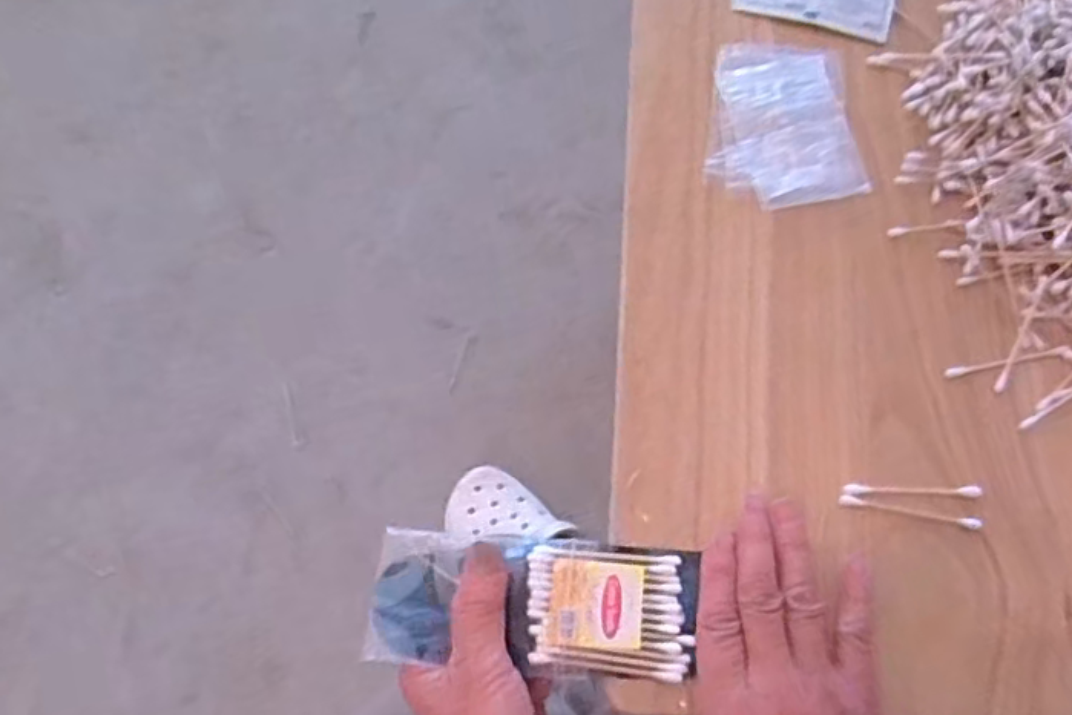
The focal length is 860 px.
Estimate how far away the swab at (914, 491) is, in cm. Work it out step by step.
Endpoints: (840, 490), (983, 492)
Real size ≈ 7.4 cm
Size in the image = √((983 − 840)² + (492 − 490)²) = 143 px
Distance = focal length × real size / size in the image = 860 × 7.4 / 143 = 44.5 cm
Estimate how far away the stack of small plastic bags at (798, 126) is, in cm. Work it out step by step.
Endpoints: (705, 171), (867, 172)
Real size ≈ 9.7 cm
Size in the image = √((867 − 705)² + (172 − 171)²) = 162 px
Distance = focal length × real size / size in the image = 860 × 9.7 / 162 = 51.5 cm
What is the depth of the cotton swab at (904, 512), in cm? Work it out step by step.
Endpoints: (838, 501), (984, 525)
Real size ≈ 7.5 cm
Size in the image = √((984 − 838)² + (525 − 501)²) = 148 px
Distance = focal length × real size / size in the image = 860 × 7.5 / 148 = 43.6 cm
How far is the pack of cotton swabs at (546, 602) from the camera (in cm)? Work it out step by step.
Endpoints: (371, 596), (697, 615)
Real size ≈ 15.4 cm
Size in the image = √((697 − 371)² + (615 − 596)²) = 327 px
Distance = focal length × real size / size in the image = 860 × 15.4 / 327 = 40.5 cm
